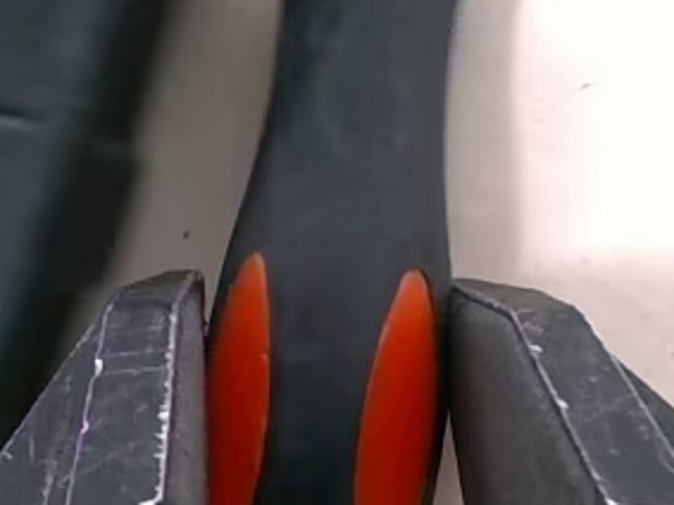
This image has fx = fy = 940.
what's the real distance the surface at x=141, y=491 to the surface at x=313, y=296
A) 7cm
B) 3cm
B
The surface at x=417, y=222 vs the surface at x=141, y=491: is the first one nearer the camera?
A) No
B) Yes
A
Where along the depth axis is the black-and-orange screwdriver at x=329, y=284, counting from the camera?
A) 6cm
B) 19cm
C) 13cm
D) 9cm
D
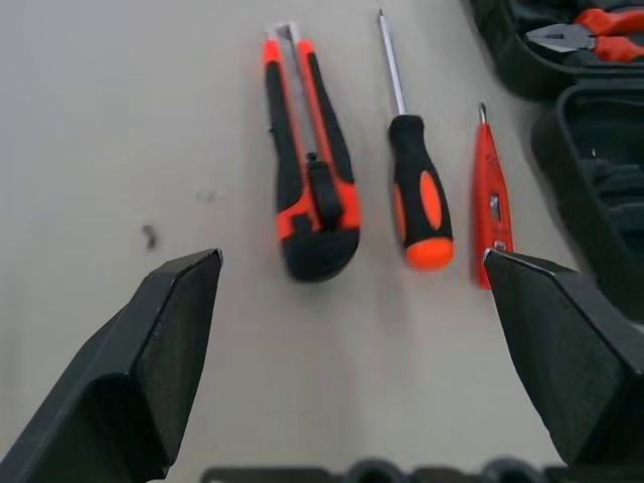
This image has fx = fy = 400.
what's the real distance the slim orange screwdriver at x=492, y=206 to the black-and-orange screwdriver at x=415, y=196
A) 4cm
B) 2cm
A
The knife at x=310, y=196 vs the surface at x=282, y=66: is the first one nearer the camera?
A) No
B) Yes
B
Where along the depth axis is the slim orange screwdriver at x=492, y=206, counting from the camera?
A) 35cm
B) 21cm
B
